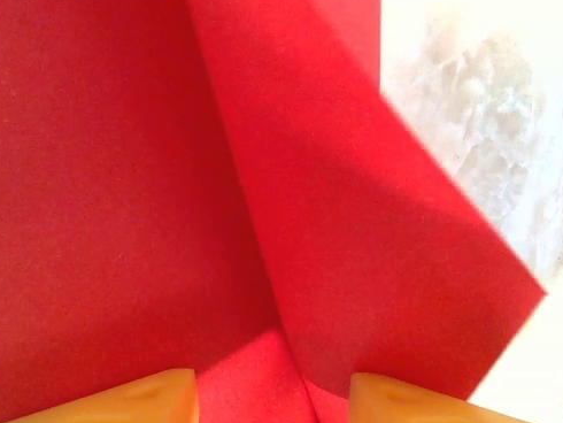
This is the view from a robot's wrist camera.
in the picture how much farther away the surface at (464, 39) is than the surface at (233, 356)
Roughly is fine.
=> About 0.05 metres
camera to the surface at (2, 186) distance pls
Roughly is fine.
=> About 0.06 metres
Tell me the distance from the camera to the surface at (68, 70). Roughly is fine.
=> About 0.07 metres
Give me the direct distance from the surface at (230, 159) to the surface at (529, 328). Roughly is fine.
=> About 0.22 metres
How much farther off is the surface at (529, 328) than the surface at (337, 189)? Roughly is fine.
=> About 0.15 metres
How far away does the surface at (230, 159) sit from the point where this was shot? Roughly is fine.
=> About 0.09 metres
